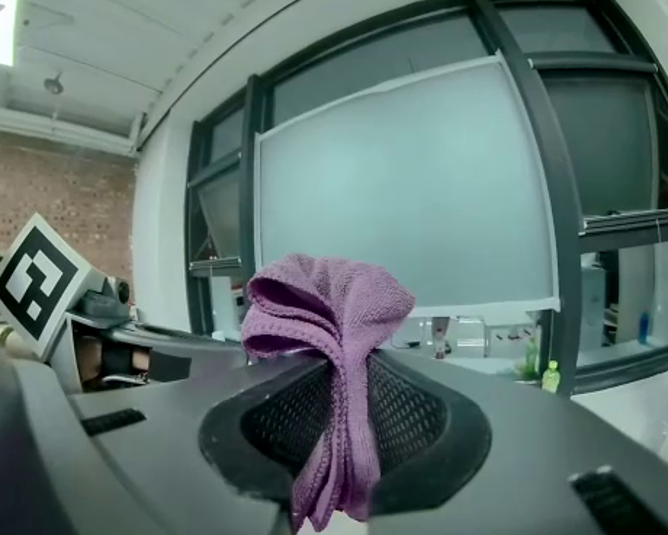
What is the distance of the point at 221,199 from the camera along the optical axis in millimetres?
1756

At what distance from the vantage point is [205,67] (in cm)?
121.8

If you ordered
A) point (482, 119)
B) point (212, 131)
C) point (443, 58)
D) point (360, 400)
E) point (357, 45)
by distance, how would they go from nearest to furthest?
point (360, 400) → point (482, 119) → point (443, 58) → point (357, 45) → point (212, 131)

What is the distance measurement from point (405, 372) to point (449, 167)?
1.030 m

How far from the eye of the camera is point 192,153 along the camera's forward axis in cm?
180.1

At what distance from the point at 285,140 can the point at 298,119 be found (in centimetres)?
16.0

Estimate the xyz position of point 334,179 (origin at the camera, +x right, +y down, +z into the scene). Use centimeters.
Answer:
(0.0, -48.0, 113.8)

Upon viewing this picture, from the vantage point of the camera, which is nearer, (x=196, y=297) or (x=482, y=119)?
(x=482, y=119)

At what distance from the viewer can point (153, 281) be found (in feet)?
5.494

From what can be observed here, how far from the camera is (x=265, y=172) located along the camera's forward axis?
140.5 cm

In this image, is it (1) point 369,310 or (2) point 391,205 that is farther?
(2) point 391,205

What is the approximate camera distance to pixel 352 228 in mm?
1105

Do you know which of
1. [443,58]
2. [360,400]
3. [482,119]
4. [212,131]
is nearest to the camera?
[360,400]

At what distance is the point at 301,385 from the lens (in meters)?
0.082

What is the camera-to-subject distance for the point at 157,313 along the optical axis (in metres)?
1.660

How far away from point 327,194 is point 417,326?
3.070 ft

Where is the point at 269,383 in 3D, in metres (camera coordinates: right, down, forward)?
(-0.024, 0.042, 0.075)

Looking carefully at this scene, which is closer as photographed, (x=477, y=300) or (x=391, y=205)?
(x=477, y=300)

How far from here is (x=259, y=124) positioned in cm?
140.5

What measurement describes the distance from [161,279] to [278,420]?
2144mm

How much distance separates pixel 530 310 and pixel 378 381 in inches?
40.14

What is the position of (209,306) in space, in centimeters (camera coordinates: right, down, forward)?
(-118.3, 38.1, 197.1)

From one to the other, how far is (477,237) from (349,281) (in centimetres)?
94.0
